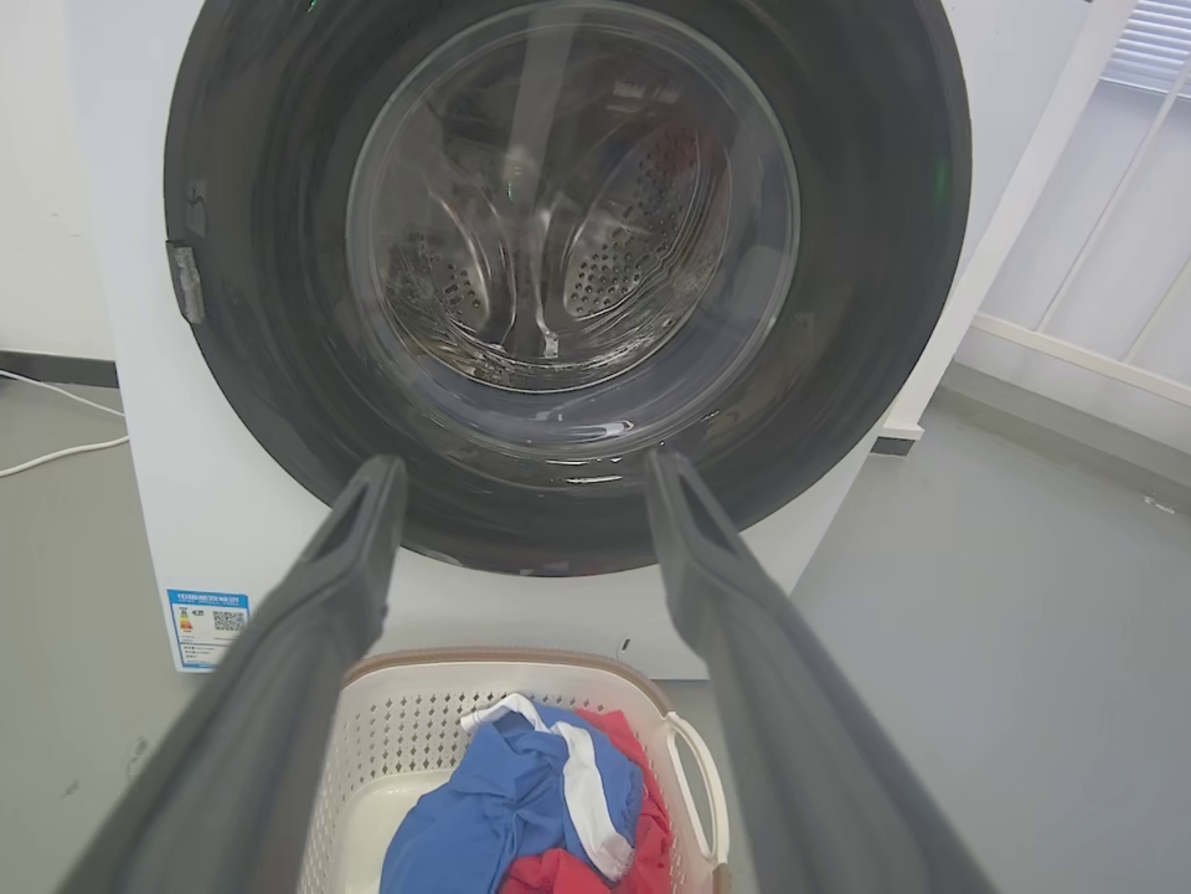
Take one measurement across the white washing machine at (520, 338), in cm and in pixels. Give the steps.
True span ≈ 54.8 cm
Edges: (115, 338), (926, 338)
Span in the image = 926 − 115 = 811 px
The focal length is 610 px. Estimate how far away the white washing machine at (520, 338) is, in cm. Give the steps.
Distance = focal length × true span / span in the image = 610 × 54.8 / 811 = 41.2 cm
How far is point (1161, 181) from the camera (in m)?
1.301
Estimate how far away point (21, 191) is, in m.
0.863
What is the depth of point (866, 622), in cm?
87.5
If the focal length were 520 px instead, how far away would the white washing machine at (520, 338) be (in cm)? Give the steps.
Distance = focal length × true span / span in the image = 520 × 54.8 / 811 = 35.1 cm
